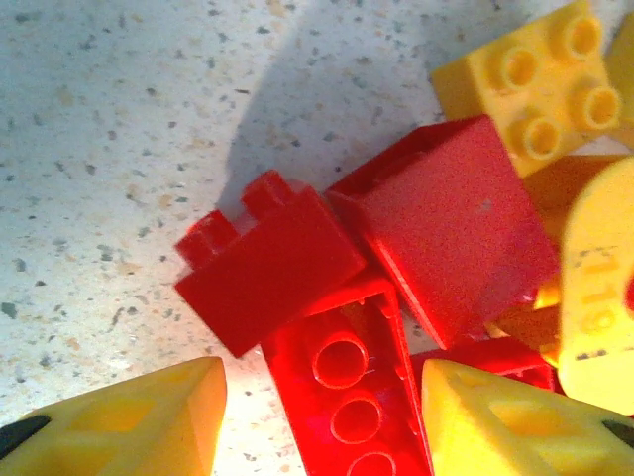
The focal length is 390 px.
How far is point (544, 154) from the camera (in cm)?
8.6
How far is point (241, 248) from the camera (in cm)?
7.0
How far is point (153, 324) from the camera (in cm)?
10.1
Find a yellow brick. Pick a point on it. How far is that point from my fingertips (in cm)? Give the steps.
Where the fingertips would meet: pixel (322, 379), depth ≈ 9.3 cm
Yellow brick: pixel (538, 79), depth ≈ 8.6 cm
Forward = object depth - fingertip depth = 8.6 - 9.3 = -0.7 cm
Right of the fingertips ≈ 4.9 cm
Down from the fingertips ≈ -7.0 cm
Total distance = sqrt(forward^2 + right^2 + down^2) = sqrt((-0.7)^2 + 4.9^2 + (-7.0)^2) = 8.6 cm
